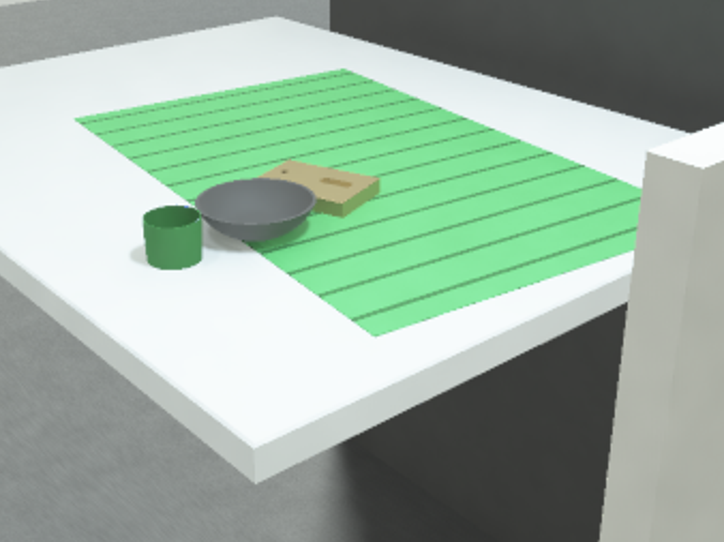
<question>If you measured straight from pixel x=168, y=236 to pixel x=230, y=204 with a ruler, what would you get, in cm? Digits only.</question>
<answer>11</answer>
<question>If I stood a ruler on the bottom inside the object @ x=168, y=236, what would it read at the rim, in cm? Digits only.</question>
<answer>3</answer>
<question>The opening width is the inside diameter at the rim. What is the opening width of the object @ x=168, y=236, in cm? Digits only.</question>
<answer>4</answer>
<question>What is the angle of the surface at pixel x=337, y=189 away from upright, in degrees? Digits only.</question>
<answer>88</answer>
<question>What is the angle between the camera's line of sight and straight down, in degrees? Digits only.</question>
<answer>64</answer>
